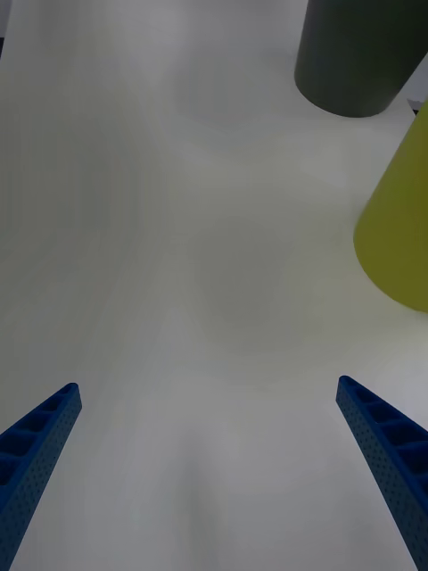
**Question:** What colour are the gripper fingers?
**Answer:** Dark blue

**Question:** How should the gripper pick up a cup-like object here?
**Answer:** Grip its sides gently

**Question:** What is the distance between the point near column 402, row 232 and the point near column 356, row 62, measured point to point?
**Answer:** The distance is about 11.0 inches.

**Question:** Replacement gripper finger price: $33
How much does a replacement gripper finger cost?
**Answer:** A replacement gripper finger costs $33.

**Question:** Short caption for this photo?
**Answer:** Gripper above a pale tabletop

